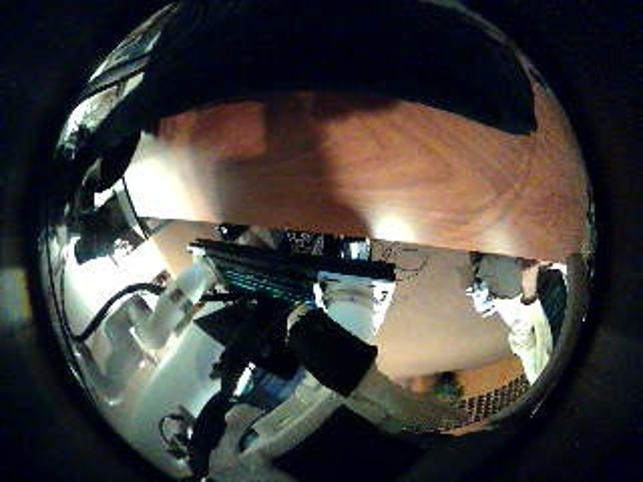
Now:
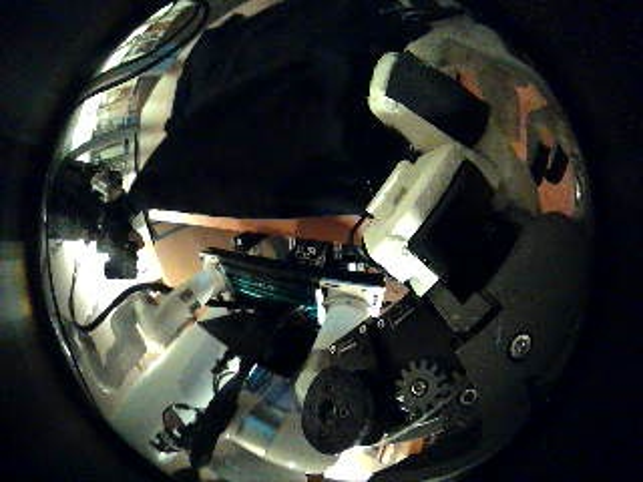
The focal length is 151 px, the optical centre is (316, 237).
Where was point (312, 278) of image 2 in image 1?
[308, 270]
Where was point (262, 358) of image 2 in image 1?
[260, 357]
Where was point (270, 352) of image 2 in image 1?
[268, 351]
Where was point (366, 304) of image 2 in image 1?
[374, 301]
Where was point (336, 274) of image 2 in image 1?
[335, 265]
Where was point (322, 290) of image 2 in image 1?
[320, 284]
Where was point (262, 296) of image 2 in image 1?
[256, 288]
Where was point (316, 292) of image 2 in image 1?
[314, 286]
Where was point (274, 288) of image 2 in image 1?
[267, 281]
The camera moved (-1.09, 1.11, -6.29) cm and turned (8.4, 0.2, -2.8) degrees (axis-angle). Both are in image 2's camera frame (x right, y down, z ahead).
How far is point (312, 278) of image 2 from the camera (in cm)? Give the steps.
Match in image 1: (308, 270)
Lens distortion: small
Corrected for the turn = (308, 270) rotated by (-8.4, -0.2, 2.8) degrees = (305, 294)
Parallax in y = 294 - 278 = 16 px
Pixels from centre = 294 - 237 = 57 px
Depth = (focal length × move down - pixels from centre × move ahead) / parallax = (151 × 1.11 - 57 × (-6.29)) / 16 = (167.61 - (-358.53)) / 16 = 526.14 / 16 = 32.9 cm
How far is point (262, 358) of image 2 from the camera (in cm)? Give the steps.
Match in image 1: (260, 357)
Lens distortion: too large to triangulate
Estimated depth ≈ 29.7 cm
